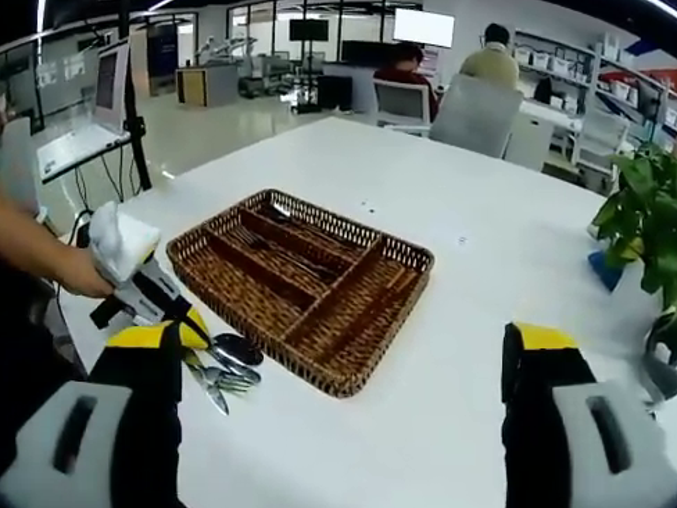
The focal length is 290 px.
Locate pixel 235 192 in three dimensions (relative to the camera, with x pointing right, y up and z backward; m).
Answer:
(-0.256, 0.147, -0.684)

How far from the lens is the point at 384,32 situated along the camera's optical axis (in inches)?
162.42

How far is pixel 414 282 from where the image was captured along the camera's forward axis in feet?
1.476

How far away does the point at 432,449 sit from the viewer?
0.861 feet

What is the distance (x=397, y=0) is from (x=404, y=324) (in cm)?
570.7

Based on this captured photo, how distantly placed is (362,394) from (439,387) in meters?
0.096

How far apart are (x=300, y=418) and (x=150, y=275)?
0.792 feet

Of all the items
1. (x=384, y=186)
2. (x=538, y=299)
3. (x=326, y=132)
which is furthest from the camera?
(x=326, y=132)

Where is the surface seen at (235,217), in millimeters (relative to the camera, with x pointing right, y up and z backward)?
(-196, 66, -531)

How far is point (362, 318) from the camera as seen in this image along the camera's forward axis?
1.317 feet

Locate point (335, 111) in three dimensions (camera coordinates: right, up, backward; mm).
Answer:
(-47, 2106, -4011)

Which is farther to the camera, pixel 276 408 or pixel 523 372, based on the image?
pixel 276 408

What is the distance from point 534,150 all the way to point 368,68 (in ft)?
8.945

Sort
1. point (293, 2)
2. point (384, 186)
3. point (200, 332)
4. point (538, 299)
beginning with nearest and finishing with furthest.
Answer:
point (200, 332), point (538, 299), point (384, 186), point (293, 2)

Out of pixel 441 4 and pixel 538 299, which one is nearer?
pixel 538 299

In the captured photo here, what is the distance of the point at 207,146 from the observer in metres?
2.871

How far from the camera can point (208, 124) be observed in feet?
11.595

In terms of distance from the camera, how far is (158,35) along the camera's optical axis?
12.940ft

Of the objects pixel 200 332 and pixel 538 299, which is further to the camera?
pixel 538 299

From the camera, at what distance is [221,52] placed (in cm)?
432.6

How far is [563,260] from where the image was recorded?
1.808ft

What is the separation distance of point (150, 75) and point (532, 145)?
6.612 metres

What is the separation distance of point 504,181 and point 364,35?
507.5 centimetres
